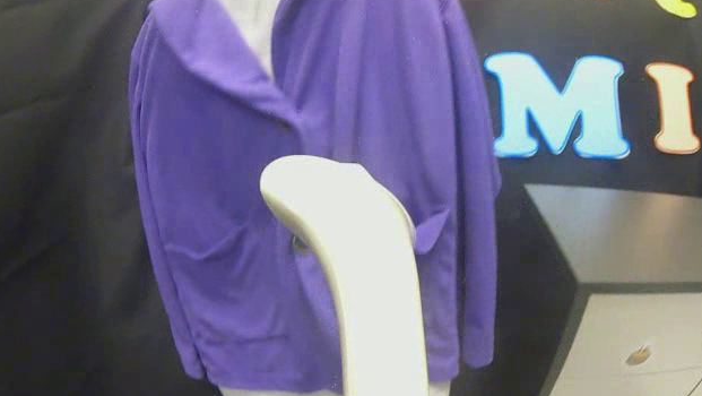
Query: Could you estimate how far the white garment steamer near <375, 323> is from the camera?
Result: Approximately 11.3 centimetres.
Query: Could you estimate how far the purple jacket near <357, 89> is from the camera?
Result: Approximately 30.0 centimetres.
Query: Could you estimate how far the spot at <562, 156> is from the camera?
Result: Approximately 78.7 centimetres.
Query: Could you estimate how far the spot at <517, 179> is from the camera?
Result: Approximately 82.4 centimetres.
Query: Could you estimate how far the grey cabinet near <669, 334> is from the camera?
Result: Approximately 26.2 centimetres.
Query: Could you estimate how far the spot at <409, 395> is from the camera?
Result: Approximately 9.5 centimetres.
